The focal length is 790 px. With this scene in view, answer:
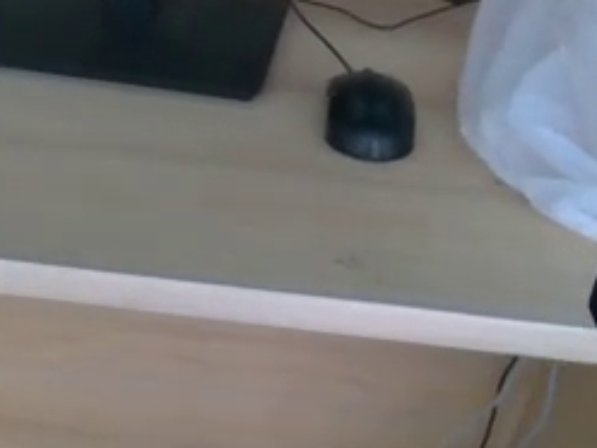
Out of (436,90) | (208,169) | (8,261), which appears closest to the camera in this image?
(8,261)

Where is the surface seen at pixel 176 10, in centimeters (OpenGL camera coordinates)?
(-9.0, 15.4, -60.0)

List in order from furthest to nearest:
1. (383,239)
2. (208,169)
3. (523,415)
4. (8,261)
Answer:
(523,415)
(208,169)
(383,239)
(8,261)

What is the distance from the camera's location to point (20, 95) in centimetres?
47.0

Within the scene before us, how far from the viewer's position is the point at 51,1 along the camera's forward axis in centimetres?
58.5

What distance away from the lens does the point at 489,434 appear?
982 mm

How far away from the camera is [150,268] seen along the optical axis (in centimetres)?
33.6

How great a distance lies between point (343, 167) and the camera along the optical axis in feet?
1.444

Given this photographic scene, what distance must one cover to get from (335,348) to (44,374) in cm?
36.4

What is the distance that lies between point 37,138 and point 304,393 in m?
0.616

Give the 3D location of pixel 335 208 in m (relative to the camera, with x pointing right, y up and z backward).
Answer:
(0.018, 0.006, -0.402)

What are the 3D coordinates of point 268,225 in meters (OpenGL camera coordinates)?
(-0.014, -0.002, -0.381)

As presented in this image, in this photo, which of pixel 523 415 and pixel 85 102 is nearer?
pixel 85 102

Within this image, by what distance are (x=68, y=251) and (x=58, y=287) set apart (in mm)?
17

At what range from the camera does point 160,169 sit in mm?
413

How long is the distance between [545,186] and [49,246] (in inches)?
9.57

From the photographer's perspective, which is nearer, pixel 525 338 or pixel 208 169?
pixel 525 338

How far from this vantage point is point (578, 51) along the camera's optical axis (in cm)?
44.4

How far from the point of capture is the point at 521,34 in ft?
1.590

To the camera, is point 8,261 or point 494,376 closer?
point 8,261

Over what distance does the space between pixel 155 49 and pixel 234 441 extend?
62.5 cm

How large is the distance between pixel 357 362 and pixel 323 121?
0.505 meters

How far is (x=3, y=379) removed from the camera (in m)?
0.967
